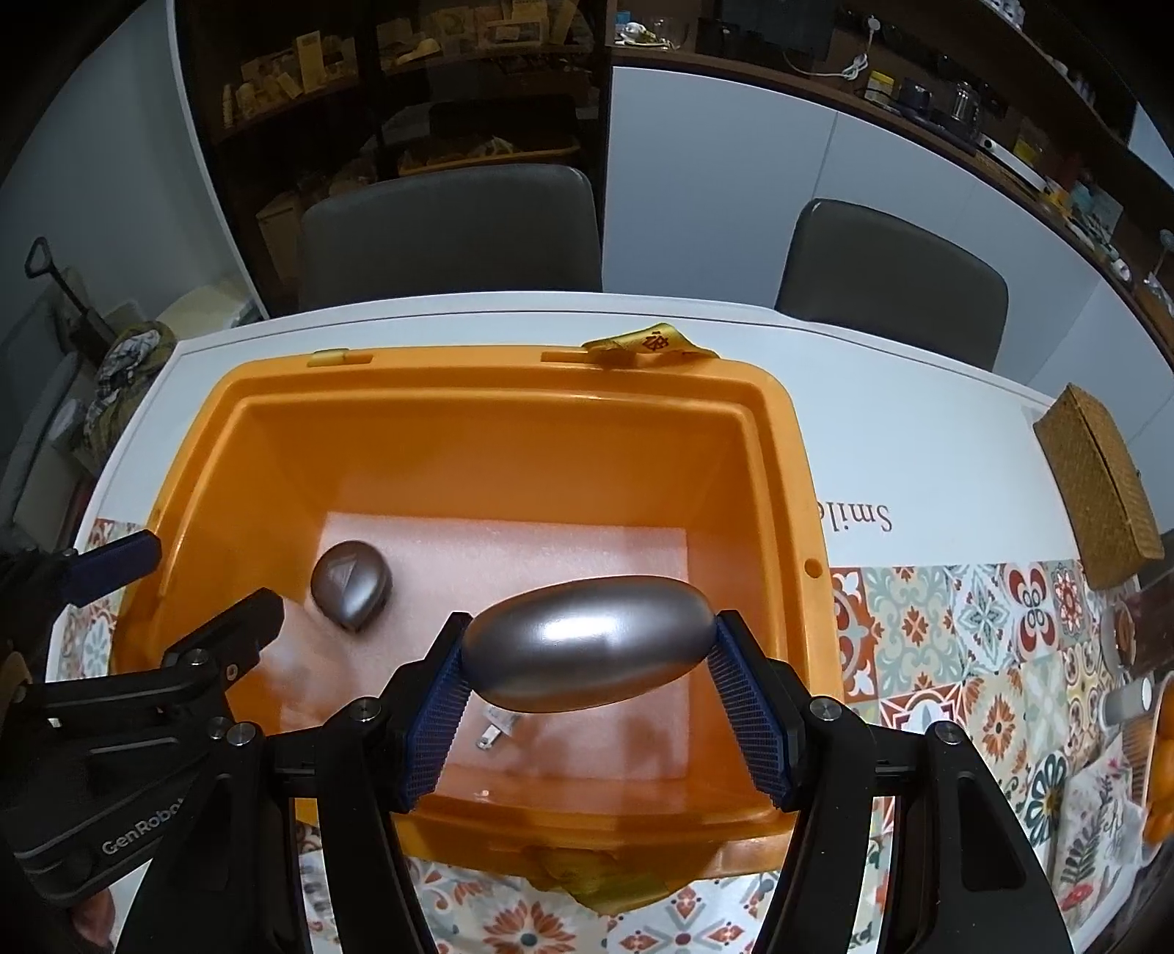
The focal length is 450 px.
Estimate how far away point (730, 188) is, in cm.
63.3
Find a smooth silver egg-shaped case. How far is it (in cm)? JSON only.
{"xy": [580, 643], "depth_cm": 9.4}
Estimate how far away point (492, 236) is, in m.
0.435
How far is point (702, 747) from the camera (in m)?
0.204
